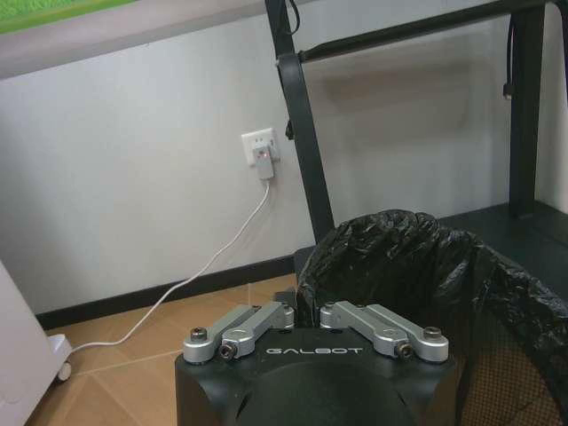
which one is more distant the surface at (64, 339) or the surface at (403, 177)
surface at (403, 177)
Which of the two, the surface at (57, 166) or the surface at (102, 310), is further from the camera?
surface at (102, 310)
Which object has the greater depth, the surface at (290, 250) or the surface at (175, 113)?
surface at (290, 250)
